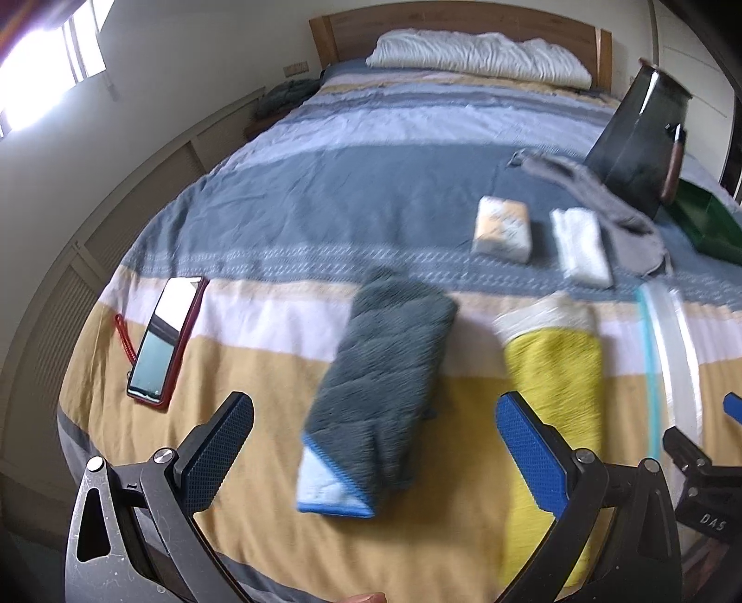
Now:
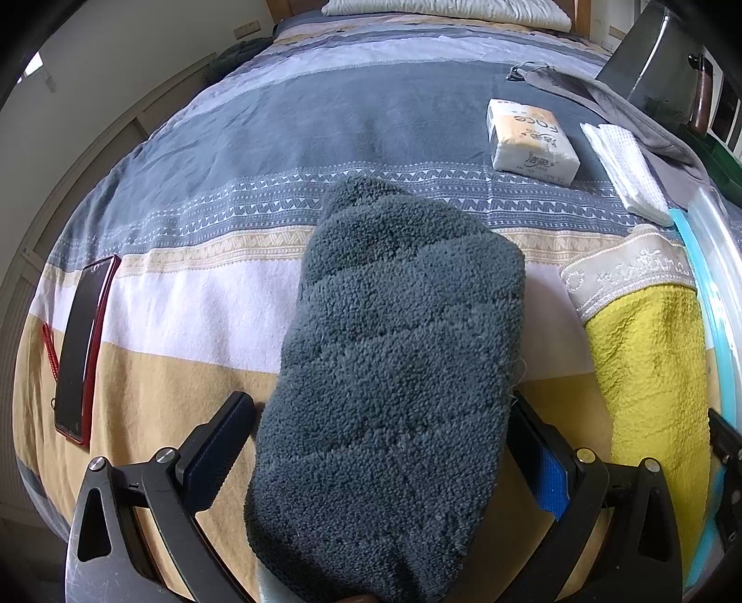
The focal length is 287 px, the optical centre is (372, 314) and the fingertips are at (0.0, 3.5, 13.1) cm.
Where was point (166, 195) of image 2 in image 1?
[247, 239]
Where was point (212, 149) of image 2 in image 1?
[281, 208]
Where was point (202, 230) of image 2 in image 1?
[283, 274]
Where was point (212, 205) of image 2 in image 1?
[290, 258]
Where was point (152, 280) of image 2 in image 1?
[244, 301]
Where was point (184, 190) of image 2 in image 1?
[264, 240]
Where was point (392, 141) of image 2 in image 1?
[410, 229]
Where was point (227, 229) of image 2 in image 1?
[303, 278]
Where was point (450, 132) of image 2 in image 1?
[450, 223]
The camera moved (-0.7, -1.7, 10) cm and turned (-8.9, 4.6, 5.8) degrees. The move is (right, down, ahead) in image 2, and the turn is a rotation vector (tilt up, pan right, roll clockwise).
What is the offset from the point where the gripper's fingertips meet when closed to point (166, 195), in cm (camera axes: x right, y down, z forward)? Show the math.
Match in image 1: (247, 239)
Lens distortion: too large to triangulate
Estimated depth: about 18.8 cm
Right of the camera: about -18.1 cm
Down from the camera: about -10.5 cm
From the fingertips = (right, down, depth) - fingertips = (-18.1, -10.5, 18.8) - (0.0, 3.5, 13.1) = (-18.1, -14.0, 5.7) cm
Would the fingertips close on that exact spot? no
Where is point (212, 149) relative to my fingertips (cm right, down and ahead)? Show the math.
Match in image 1: (281, 208)
Lens distortion: too large to triangulate
Estimated depth: about 21.3 cm
Right of the camera: about -15.7 cm
Down from the camera: about -16.1 cm
From the fingertips = (right, down, depth) - fingertips = (-15.7, -16.1, 21.3) - (0.0, 3.5, 13.1) = (-15.7, -19.6, 8.2) cm
Would the fingertips close on that exact spot? no
